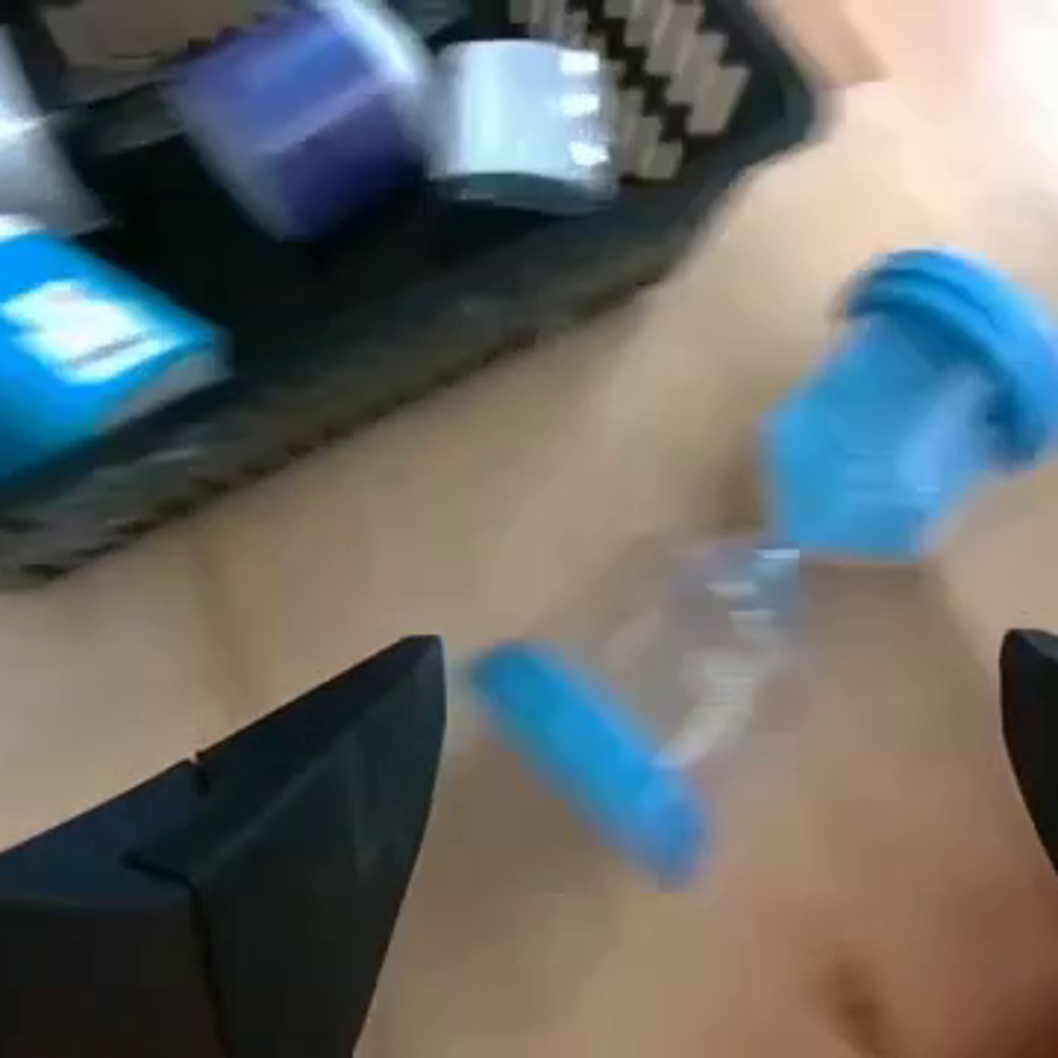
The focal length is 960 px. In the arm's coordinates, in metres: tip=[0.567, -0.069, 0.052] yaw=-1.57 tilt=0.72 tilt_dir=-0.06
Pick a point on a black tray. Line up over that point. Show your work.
Black tray: pixel (307, 383)
Spot straight below the gripper: (700, 745)
Gap right in the picture ≈ -0.057 m
Gap up in the picture ≈ 0.042 m
Picture right, in the arm's axes = (cos(yaw), sin(yaw)) = (cos(-1.57), sin(-1.57)) = (0.001, -1.000)
Picture up, in the arm's axes = (-sin(yaw), cos(yaw)) = (1.000, 0.001)
Move = gap right × picture right + gap up × picture up = -0.057 × (0.001, -1.000) + 0.042 × (1.000, 0.001) = (0.042, 0.057) m
Goal = tip + move = (0.567, -0.069) + (0.042, 0.057) = (0.609, -0.012) m
Distance to move = √(0.042² + 0.057²) = 0.071 m
Lined up to begin with (within 0.02 m)? 0.071 ≥ 0.02, so no
